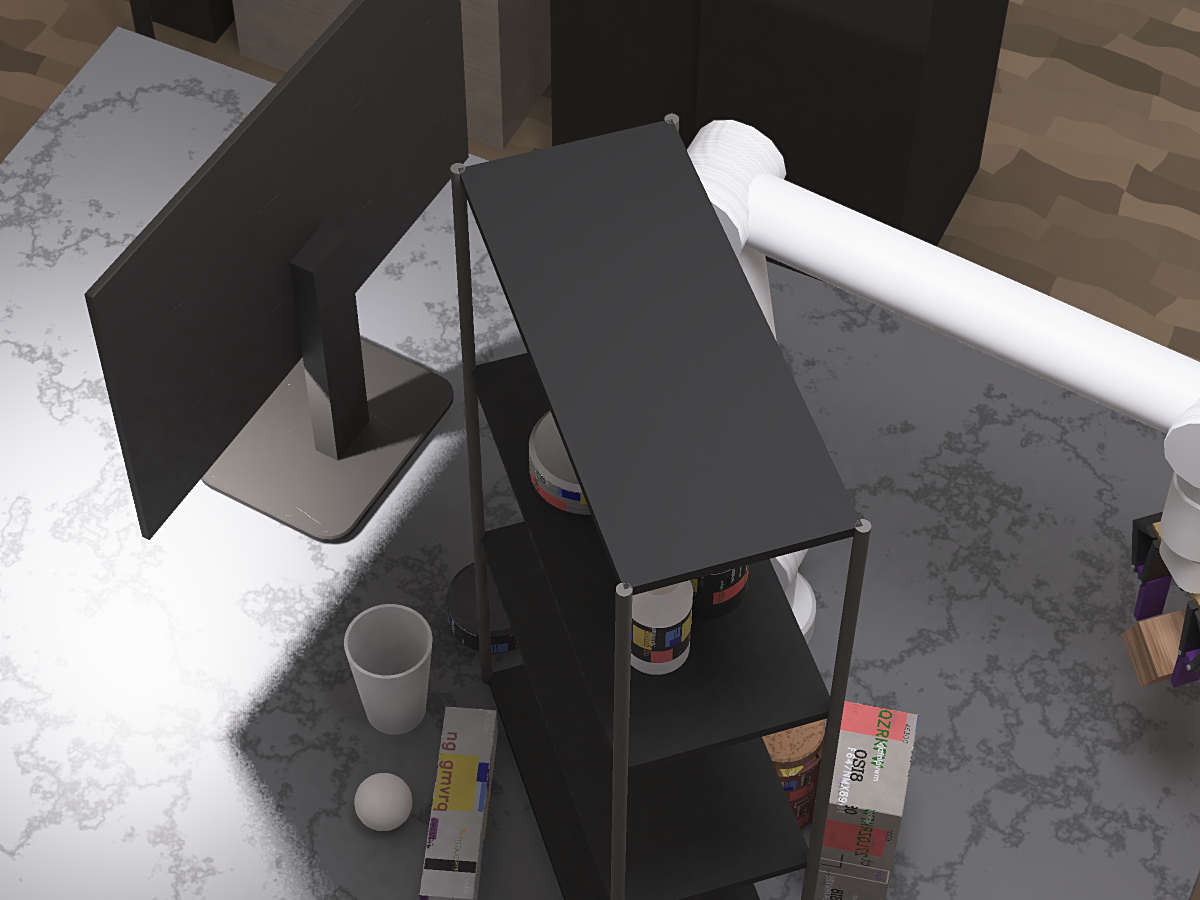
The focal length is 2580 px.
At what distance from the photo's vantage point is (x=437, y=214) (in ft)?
8.68

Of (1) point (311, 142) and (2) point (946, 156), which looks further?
(2) point (946, 156)

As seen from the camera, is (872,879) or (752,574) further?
(872,879)

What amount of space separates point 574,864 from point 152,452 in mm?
496

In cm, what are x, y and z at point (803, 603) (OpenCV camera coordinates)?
(18.3, 13.8, 231.8)

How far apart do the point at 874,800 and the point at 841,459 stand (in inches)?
19.28

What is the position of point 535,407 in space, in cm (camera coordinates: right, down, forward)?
(-4.8, -3.2, 193.1)

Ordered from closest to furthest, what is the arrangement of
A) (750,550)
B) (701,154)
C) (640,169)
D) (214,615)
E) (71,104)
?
(750,550), (640,169), (701,154), (214,615), (71,104)

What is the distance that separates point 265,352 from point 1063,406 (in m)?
0.78

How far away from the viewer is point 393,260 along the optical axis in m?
2.61

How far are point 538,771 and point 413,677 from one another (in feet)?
0.47

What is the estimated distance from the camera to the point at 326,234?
225.4 centimetres

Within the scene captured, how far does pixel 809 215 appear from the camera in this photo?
189.2cm

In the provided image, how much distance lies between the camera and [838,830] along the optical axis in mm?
2081

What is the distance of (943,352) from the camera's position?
253.9 centimetres

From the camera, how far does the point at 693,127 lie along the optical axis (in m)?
3.65

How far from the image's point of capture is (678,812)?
6.471ft

